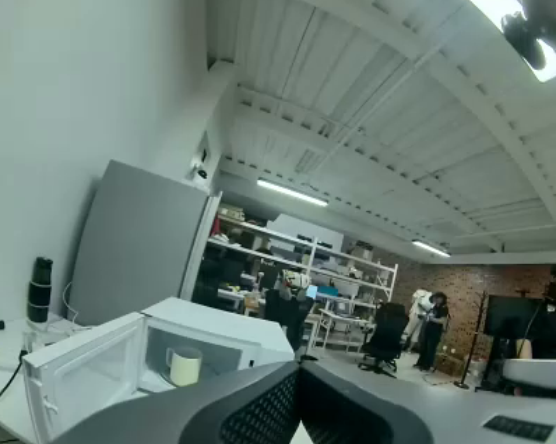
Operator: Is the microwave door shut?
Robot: No, it's open
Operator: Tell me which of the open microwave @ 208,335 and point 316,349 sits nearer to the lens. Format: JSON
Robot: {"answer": "open microwave @ 208,335"}
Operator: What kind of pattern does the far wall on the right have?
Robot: A brick pattern
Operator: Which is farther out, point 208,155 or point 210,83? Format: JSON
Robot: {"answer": "point 208,155"}
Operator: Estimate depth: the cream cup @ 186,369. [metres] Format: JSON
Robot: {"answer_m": 0.53}
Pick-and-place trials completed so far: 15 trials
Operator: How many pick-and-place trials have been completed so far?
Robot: 15 trials
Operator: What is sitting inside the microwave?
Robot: A cream-coloured cup
